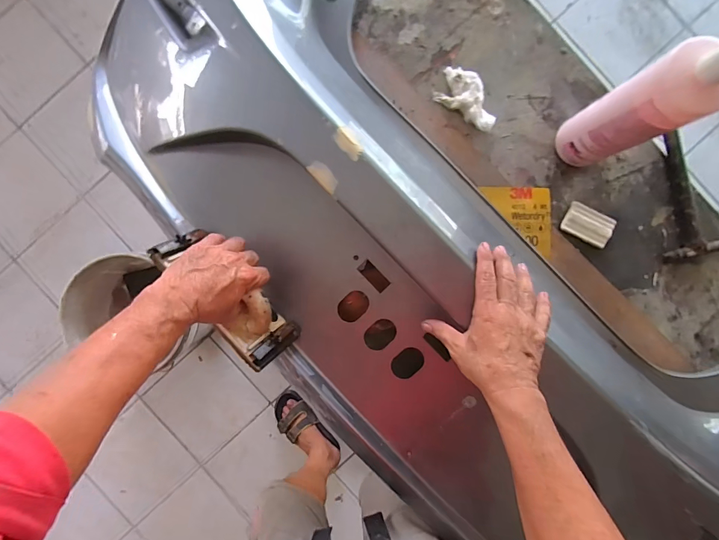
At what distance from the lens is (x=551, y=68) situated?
0.596m

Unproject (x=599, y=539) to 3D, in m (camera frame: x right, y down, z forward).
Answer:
(0.196, 0.220, 0.304)

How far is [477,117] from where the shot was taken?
0.577 metres

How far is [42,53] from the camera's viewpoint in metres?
1.187

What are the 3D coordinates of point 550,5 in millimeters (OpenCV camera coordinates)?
(609, -843, 1187)

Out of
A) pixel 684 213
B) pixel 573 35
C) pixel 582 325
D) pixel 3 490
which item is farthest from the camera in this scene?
pixel 573 35

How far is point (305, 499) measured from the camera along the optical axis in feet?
2.253

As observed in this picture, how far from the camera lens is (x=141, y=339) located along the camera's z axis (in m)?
0.356

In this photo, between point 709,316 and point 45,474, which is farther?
point 709,316

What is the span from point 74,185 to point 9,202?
8.28 inches

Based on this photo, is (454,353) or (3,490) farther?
(454,353)

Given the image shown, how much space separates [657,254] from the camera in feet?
1.935

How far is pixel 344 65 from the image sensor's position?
0.552 meters

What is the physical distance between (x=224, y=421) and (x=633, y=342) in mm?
1111

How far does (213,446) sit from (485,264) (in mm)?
1125

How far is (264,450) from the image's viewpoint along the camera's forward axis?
3.896ft

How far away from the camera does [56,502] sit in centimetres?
27.8

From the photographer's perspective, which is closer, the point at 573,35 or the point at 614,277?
the point at 614,277

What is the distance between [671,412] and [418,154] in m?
0.491

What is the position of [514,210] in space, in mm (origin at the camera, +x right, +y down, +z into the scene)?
(246, -95, 590)

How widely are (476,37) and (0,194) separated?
4.770ft

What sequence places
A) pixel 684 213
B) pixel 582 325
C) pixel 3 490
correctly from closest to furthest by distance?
pixel 3 490, pixel 582 325, pixel 684 213

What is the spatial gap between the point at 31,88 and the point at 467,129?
4.612 feet
